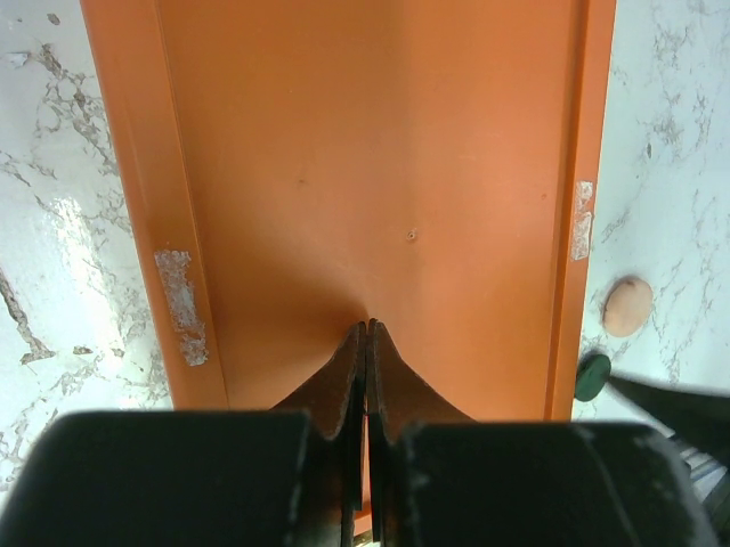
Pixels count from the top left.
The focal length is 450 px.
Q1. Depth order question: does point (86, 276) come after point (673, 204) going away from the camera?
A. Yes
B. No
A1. B. No

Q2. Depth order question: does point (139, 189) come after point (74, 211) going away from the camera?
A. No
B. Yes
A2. A. No

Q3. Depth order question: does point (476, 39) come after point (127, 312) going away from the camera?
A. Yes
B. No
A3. B. No

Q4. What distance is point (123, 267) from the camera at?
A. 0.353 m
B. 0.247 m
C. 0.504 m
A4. B. 0.247 m

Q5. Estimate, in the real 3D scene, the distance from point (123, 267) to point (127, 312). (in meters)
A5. 0.027 m

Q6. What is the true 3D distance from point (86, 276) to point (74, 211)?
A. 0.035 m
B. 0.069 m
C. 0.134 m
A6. A. 0.035 m

